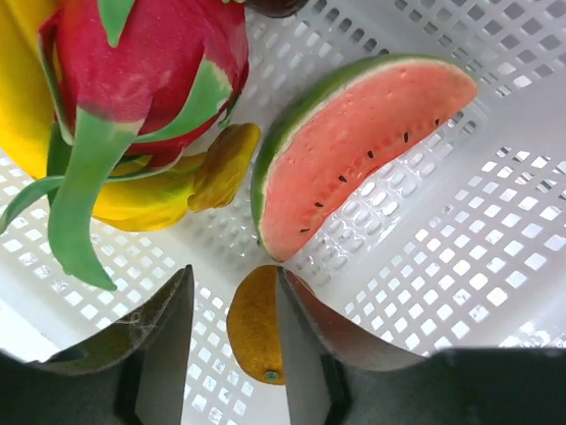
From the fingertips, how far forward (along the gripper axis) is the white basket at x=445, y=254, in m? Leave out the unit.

0.039

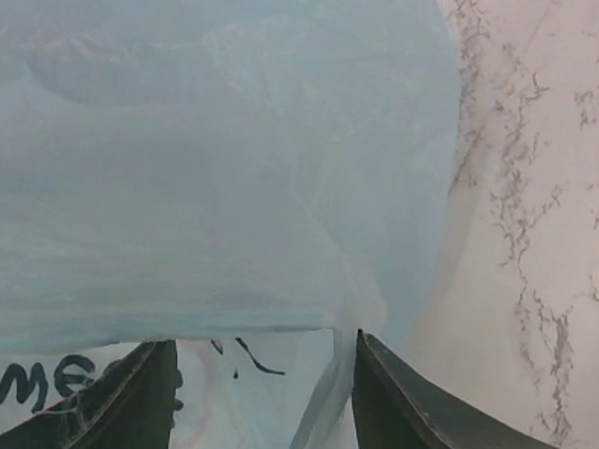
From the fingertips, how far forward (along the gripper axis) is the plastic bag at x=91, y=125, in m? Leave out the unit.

0.167

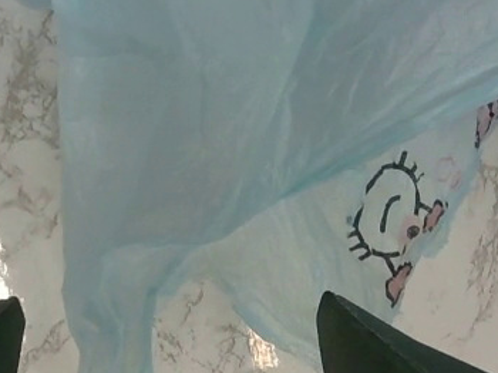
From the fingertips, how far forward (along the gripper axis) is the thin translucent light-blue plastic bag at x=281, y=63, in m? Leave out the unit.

0.157

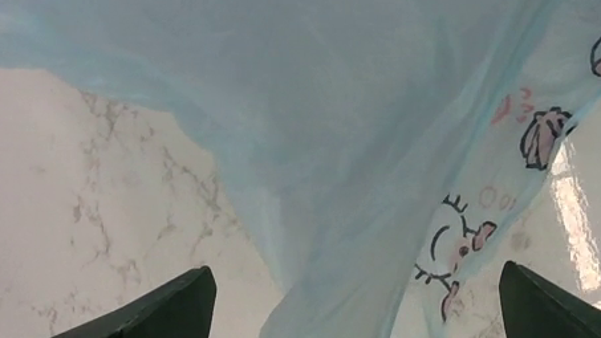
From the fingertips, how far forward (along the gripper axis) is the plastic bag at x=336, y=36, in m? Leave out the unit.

0.206

